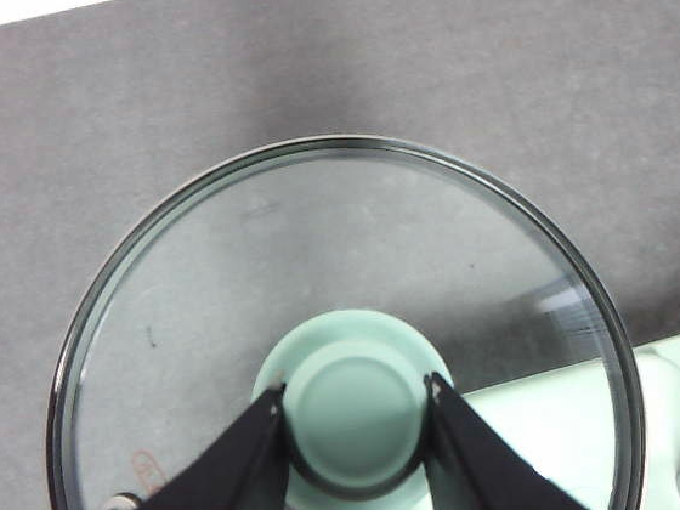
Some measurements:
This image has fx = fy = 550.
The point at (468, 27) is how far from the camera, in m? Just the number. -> 0.449
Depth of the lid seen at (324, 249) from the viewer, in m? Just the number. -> 0.389
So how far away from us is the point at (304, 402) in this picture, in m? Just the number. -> 0.107
